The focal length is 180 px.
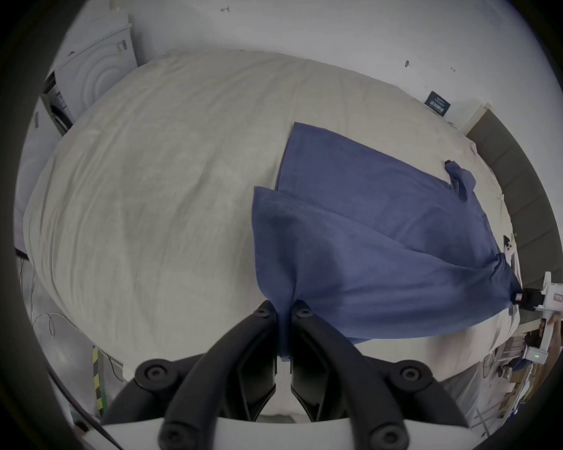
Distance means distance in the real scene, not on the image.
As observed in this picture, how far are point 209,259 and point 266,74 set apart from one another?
1.802 ft

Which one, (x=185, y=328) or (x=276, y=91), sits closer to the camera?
(x=185, y=328)

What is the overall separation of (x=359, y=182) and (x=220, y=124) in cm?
26.7

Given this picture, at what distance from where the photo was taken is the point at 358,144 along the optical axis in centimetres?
29.8

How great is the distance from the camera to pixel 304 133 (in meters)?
0.293

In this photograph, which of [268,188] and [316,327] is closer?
[316,327]

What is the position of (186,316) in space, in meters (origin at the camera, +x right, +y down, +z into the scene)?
(-0.109, 0.104, 0.166)

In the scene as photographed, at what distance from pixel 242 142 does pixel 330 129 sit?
0.583ft

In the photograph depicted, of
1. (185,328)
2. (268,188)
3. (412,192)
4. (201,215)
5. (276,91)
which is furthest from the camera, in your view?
(276,91)

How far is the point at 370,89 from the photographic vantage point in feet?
1.634

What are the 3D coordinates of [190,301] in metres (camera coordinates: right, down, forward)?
(-0.103, 0.087, 0.174)

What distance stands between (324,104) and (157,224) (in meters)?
0.429

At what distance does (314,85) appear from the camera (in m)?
0.409

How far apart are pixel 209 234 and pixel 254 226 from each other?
5.7 cm

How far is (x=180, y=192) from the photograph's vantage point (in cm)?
22.2

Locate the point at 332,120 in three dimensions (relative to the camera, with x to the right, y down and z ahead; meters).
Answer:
(0.111, -0.226, 0.331)

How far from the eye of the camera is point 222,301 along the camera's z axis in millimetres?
180

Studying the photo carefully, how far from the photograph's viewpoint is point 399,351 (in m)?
0.177

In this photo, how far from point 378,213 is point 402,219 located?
0.162 feet

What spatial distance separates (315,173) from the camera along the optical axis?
0.256 metres

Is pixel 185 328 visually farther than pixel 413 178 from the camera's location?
No

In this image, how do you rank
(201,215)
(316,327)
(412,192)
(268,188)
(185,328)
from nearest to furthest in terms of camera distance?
(316,327) → (185,328) → (201,215) → (268,188) → (412,192)

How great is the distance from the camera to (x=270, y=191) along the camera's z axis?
0.237 metres
